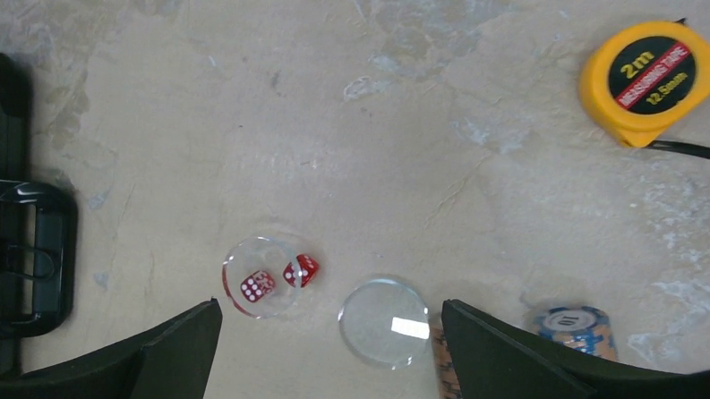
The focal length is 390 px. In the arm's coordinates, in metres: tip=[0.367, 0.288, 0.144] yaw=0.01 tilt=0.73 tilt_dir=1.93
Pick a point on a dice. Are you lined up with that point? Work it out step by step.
Dice: at (258, 285)
Spot straight below the gripper: (385, 250)
Gap right in the image ≈ -0.088 m
Gap up in the image ≈ -0.026 m
Image right, in the arm's axes = (cos(yaw), sin(yaw)) = (cos(0.01), sin(0.01)) = (1.000, 0.010)
Image up, in the arm's axes = (-sin(yaw), cos(yaw)) = (-0.010, 1.000)
Move = gap right × image right + gap up × image up = -0.088 × (1.000, 0.010) + (-0.026) × (-0.010, 1.000) = (-0.088, -0.027) m
Target = tip + move = (0.367, 0.288) + (-0.088, -0.027) = (0.279, 0.261) m
Length of the move = √((-0.088)² + (-0.027)²) = 0.092 m
Lined up (within 0.02 m)? 0.092 ≥ 0.02, so no
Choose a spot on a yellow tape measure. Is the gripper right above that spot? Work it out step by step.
Yellow tape measure: at (645, 77)
Spot straight below the gripper: (385, 250)
Gap right in the image ≈ 0.142 m
Gap up in the image ≈ 0.102 m
Image right, in the arm's axes = (cos(yaw), sin(yaw)) = (cos(0.01), sin(0.01)) = (1.000, 0.010)
Image up, in the arm's axes = (-sin(yaw), cos(yaw)) = (-0.010, 1.000)
Move = gap right × image right + gap up × image up = 0.142 × (1.000, 0.010) + 0.102 × (-0.010, 1.000) = (0.141, 0.103) m
Target = tip + move = (0.367, 0.288) + (0.141, 0.103) = (0.508, 0.391) m
Length of the move = √(0.141² + 0.103²) = 0.175 m
Lined up (within 0.02 m)? 0.175 ≥ 0.02, so no
